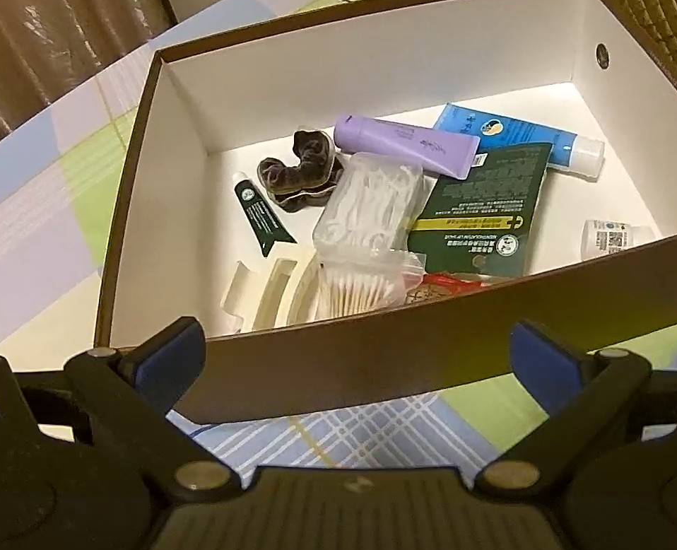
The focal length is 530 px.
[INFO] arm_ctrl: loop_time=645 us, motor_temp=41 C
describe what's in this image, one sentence An open gripper faces an open box with a white interior and brown outside, holding tubes, cotton swabs, a dark scrunchie and other small items, on a pastel checked tablecloth.
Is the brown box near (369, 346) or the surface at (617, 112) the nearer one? the brown box near (369, 346)
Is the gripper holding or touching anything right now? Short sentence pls The gripper is open and isn't holding anything.
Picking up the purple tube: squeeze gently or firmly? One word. Gently
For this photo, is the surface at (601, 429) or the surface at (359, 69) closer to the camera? the surface at (601, 429)
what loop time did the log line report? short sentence The log reported a loop time of 645 us.
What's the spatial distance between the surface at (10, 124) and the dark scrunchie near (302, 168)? around 1354 mm
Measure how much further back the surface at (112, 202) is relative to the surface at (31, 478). around 384 mm
